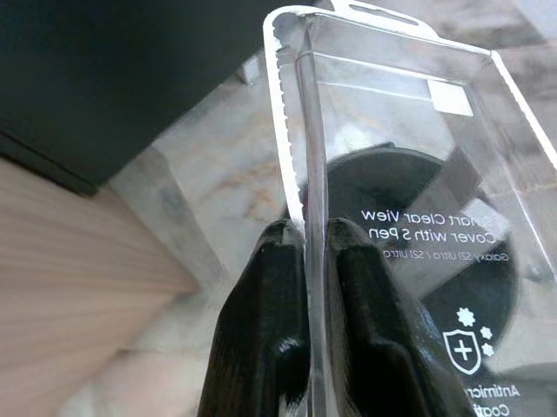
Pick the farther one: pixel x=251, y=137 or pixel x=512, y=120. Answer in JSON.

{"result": "pixel x=251, y=137"}

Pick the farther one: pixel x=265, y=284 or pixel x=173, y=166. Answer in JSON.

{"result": "pixel x=173, y=166"}

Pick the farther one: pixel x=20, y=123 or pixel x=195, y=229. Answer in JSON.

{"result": "pixel x=195, y=229"}

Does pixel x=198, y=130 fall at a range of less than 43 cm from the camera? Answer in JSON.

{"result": false}

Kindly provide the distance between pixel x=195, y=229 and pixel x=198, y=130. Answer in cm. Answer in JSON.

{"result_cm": 24}

